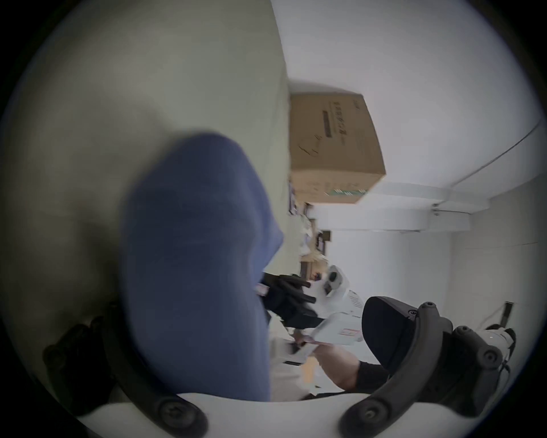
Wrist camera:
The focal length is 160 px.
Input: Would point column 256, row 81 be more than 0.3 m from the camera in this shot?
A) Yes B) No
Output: B
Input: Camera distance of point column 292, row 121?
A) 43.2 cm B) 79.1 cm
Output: B
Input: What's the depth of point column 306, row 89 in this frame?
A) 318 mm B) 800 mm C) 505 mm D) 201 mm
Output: B
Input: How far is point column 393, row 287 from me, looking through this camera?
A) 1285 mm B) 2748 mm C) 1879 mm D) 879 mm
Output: B
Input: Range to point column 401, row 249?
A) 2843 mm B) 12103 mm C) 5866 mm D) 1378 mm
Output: A
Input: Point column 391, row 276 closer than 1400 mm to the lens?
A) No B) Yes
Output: A
